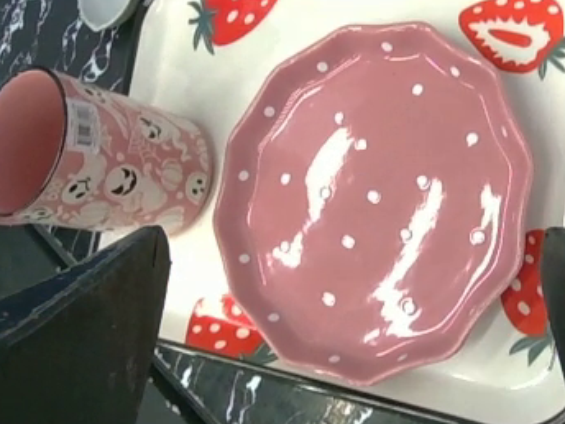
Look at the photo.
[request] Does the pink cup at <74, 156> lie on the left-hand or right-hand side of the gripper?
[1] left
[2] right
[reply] [1]
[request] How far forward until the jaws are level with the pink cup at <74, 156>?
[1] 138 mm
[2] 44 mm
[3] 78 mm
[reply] [1]
